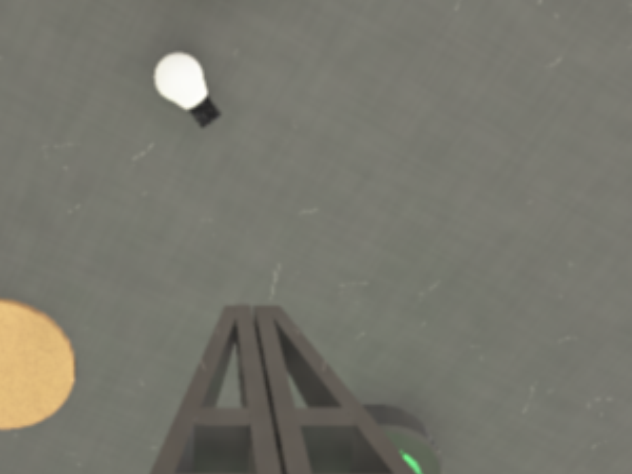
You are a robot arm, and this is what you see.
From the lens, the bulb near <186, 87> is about 10 inches away.
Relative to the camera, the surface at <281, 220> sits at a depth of 13 inches.
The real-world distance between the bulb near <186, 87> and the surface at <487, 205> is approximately 8 inches.
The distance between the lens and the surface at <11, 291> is 12 inches.
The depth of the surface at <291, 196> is 13 inches.
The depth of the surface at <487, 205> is 14 inches.
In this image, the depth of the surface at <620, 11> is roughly 12 inches.
